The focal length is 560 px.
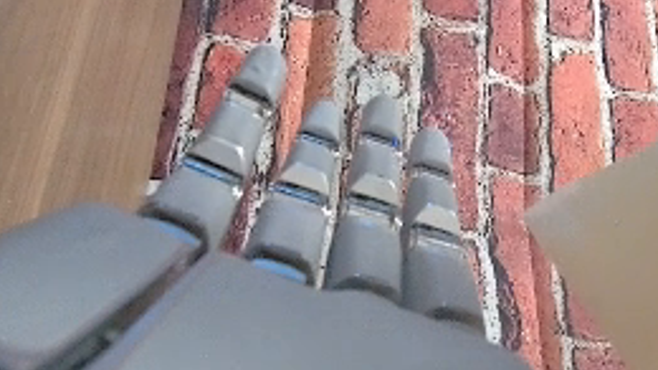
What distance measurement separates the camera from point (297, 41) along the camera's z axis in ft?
1.830

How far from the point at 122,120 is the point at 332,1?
0.252m

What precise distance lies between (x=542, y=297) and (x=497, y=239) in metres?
0.062

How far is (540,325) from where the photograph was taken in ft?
1.538

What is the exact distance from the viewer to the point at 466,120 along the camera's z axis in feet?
1.748

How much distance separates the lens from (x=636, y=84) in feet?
1.836

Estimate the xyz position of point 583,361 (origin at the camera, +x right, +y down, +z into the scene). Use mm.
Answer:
(218, 139, 457)

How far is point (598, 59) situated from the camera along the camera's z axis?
0.567 meters

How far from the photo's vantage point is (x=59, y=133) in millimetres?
319

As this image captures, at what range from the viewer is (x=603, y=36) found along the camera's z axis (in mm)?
576

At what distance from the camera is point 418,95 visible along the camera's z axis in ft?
1.752

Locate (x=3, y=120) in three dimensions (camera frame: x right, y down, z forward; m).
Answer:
(-0.136, -0.026, 0.265)

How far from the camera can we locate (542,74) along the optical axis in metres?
0.557

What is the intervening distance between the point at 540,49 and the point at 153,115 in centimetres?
38.1

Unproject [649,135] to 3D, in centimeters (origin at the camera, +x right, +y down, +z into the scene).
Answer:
(33.5, -4.8, 54.3)
